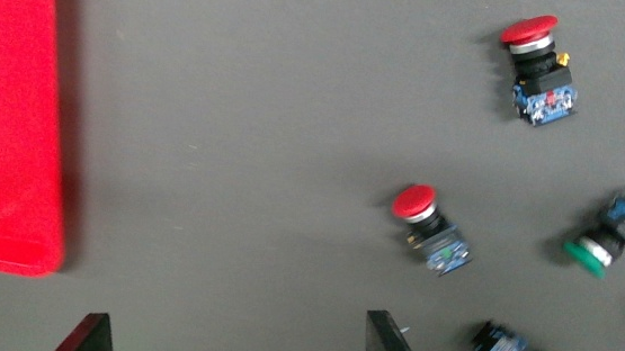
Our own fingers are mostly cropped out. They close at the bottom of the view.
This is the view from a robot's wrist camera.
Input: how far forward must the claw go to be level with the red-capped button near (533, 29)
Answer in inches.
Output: about 6.6 inches
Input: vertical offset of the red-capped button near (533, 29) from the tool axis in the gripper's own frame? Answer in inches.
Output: up 6.1 inches
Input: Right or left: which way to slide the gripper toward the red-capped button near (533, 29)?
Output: right
